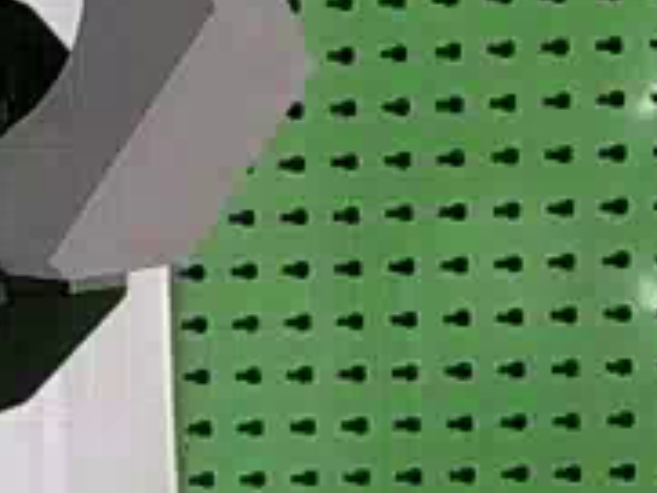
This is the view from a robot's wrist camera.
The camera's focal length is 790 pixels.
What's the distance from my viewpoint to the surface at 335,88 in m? 0.729 m
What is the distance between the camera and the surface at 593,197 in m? 0.691 m
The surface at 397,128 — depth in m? 0.721 m
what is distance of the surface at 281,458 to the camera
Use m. 0.756 m
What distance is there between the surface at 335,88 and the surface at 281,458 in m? 0.349 m
